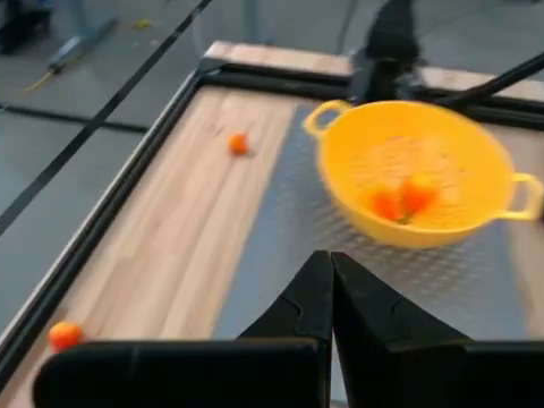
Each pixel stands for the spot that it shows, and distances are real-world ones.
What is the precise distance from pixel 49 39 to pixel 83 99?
86.7 cm

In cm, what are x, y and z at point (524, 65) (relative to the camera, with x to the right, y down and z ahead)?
(41.9, -23.1, 57.7)

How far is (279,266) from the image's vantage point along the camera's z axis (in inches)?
11.90

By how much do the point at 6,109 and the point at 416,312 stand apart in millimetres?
2619

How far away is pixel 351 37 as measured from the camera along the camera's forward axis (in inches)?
105.44

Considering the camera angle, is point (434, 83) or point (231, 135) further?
point (434, 83)

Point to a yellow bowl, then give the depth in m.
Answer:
(425, 170), 0.339 m

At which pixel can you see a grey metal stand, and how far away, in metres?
(295, 228), 0.328 metres

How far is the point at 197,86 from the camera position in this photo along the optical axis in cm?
74.3

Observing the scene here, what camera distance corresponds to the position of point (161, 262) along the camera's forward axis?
0.486 meters

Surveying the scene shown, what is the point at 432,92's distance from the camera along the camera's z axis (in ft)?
2.271

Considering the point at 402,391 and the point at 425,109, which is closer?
the point at 402,391

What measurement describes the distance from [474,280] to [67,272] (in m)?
0.451

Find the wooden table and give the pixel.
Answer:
(160, 261)

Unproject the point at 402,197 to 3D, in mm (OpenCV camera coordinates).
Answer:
(121, -6, 330)

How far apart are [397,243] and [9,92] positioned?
2656 millimetres

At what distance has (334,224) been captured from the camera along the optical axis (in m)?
0.330

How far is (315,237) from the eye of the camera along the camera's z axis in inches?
12.66

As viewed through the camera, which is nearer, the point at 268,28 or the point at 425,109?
the point at 425,109

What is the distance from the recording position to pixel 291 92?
2.386ft
